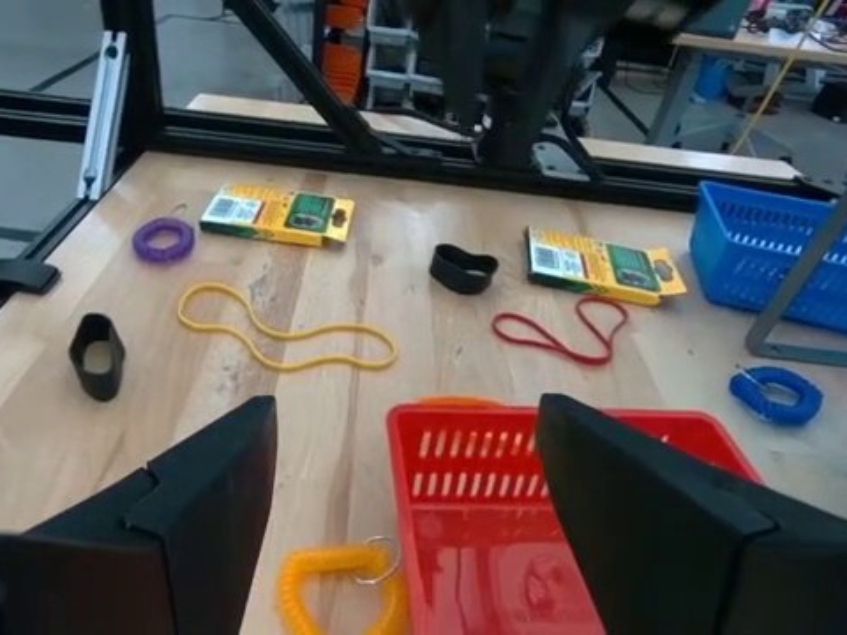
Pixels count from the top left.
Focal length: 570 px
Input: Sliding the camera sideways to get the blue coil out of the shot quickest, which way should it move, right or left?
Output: left
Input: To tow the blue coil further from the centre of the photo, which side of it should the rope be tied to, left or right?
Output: right
